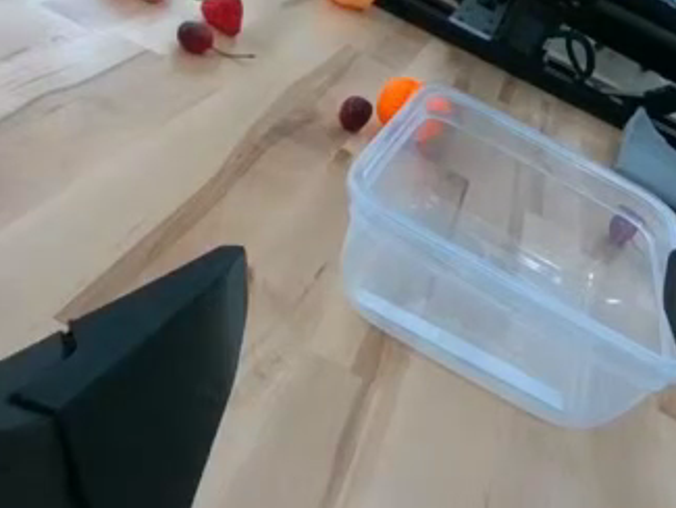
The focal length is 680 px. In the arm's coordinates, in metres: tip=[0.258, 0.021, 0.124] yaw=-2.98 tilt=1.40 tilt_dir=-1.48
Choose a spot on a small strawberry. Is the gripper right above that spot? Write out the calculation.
Small strawberry: pixel (223, 9)
Spot straight below the gripper: below the image
Offset right in the image ~ -0.086 m
Offset up in the image ~ 0.314 m
Image right, in the arm's axes = (cos(yaw), sin(yaw)) = (cos(-2.98), sin(-2.98)) = (-0.987, -0.161)
Image up, in the arm's axes = (-sin(yaw), cos(yaw)) = (0.161, -0.987)
Move = offset right * image right + offset up * image up = -0.086 * (-0.987, -0.161) + 0.314 * (0.161, -0.987) = (0.135, -0.296) m
Target = tip + move = (0.258, 0.021) + (0.135, -0.296) = (0.393, -0.275) m
Distance to move = sqrt(0.135**2 + (-0.296)**2) = 0.325 m
Lined up (within 0.02 m)? 0.325 >= 0.02, so no
